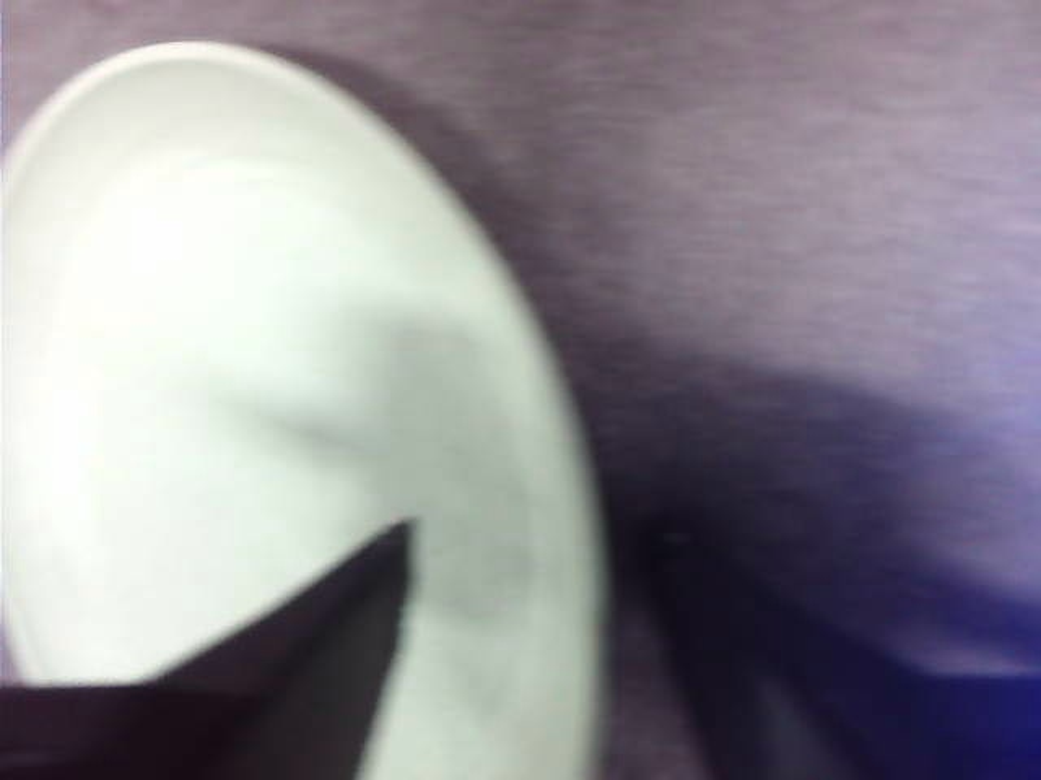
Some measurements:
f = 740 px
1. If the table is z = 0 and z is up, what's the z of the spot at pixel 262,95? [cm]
approximately 1.6 cm
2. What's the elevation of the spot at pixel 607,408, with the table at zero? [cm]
approximately 0.0 cm
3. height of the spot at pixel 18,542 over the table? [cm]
approximately 1.9 cm
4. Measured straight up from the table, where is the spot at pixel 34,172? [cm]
approximately 2.1 cm
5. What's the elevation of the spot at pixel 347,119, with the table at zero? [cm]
approximately 1.7 cm
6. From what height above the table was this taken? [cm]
approximately 12.0 cm
